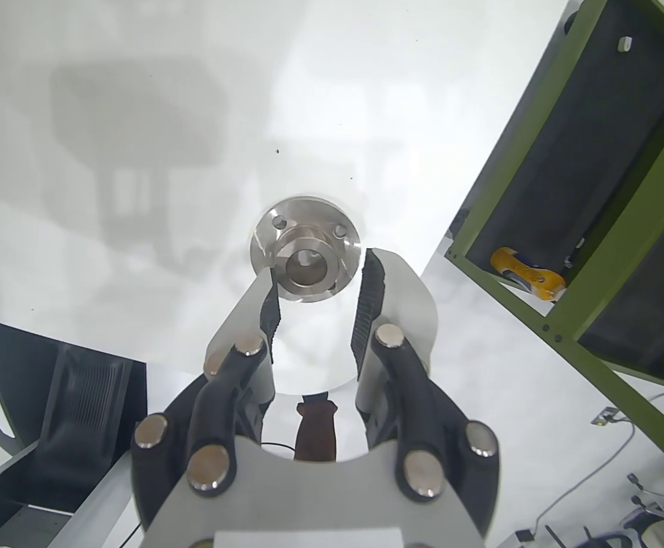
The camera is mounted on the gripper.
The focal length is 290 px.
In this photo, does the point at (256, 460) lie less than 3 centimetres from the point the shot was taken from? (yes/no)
No.
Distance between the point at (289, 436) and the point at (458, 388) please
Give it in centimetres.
69.6
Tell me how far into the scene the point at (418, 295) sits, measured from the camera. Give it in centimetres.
9.2
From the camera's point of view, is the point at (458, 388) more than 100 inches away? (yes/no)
No.
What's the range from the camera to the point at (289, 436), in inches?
44.4
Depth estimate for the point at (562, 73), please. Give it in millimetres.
551
